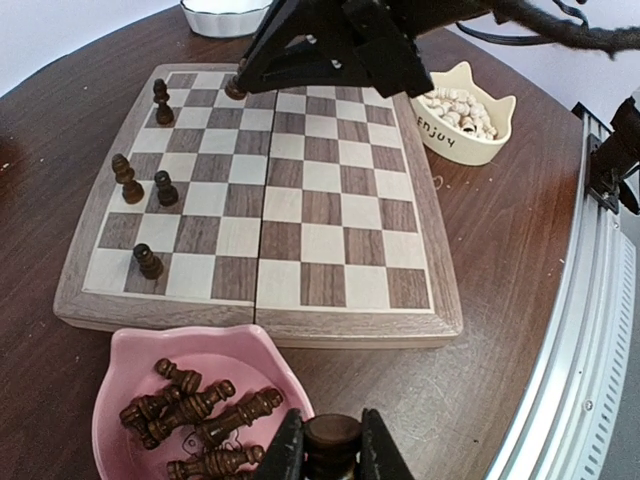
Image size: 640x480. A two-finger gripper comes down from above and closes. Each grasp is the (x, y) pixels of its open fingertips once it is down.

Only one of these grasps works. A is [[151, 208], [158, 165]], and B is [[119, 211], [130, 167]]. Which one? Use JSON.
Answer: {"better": "B", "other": "slips"}

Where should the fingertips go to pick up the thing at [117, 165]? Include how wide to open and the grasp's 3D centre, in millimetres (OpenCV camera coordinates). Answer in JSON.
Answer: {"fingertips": [[109, 189], [153, 186]], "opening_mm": 36, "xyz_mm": [-144, -44, 212]}

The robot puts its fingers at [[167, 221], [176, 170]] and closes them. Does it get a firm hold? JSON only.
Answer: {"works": true}

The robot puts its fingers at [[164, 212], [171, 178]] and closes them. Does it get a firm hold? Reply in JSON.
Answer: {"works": true}

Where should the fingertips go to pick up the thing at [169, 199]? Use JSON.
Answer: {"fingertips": [[166, 223], [170, 168]]}

